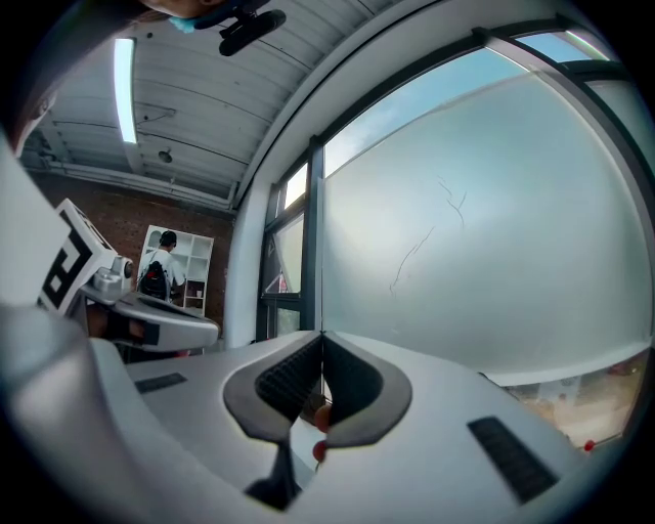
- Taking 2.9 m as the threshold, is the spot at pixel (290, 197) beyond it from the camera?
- Nope.
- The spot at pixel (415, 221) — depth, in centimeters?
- 59.6 cm.
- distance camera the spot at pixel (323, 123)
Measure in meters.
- 1.134 m.
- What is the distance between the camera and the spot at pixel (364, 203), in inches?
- 32.3 in.
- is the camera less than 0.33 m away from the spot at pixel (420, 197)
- Nope.
